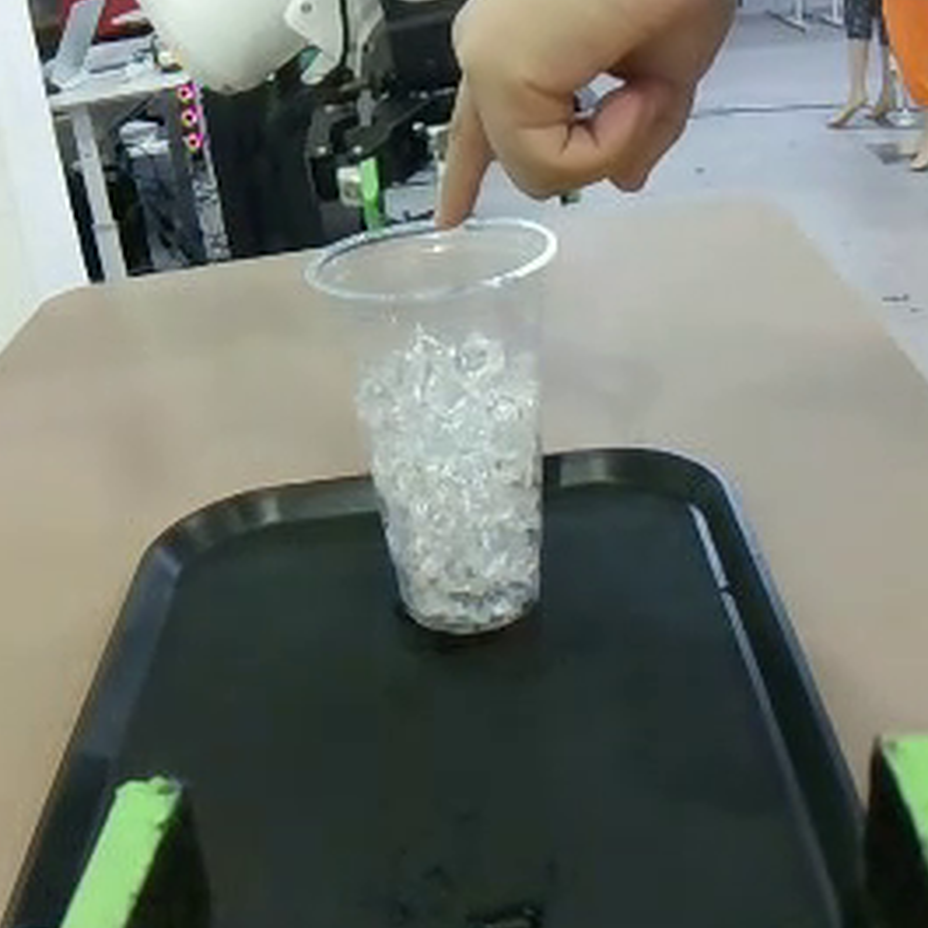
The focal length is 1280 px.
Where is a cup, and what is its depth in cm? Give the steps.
Pixel: (460, 421)
Edge pixels: (430, 225), (430, 628)
Size in the image = 628 − 225 = 403 px
Physical size ≈ 15.0 cm
Depth = focal length × physical size / size in the image = 1280 × 15.0 / 403 = 47.6 cm
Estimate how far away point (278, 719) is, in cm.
44.2
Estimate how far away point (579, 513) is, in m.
0.541
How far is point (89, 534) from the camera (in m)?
0.608
